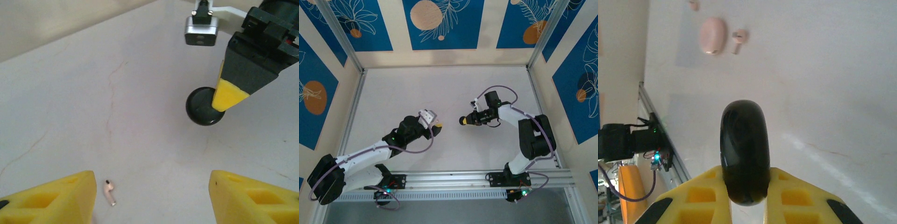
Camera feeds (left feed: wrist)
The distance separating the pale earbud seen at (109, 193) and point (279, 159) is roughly 24.5 cm.
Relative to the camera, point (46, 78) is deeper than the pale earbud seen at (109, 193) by 15.8 cm.
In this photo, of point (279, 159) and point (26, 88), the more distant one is point (26, 88).
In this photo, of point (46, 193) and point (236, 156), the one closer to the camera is point (46, 193).
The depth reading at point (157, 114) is 32.4 cm.
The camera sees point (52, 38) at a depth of 51.8 cm.
